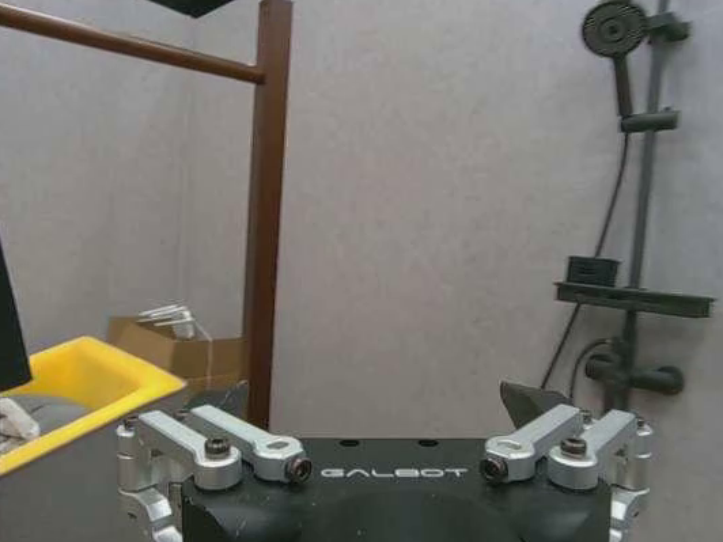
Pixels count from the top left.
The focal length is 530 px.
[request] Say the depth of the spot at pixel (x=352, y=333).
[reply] approximately 161.6 centimetres
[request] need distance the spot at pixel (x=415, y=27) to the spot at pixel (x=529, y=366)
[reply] approximately 97.0 centimetres
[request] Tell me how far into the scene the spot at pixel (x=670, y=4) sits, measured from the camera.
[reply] approximately 111.6 centimetres
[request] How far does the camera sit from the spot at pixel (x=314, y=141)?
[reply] approximately 172.8 centimetres
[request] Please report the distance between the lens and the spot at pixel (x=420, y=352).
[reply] approximately 146.8 centimetres
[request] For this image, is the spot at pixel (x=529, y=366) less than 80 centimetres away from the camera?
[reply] no
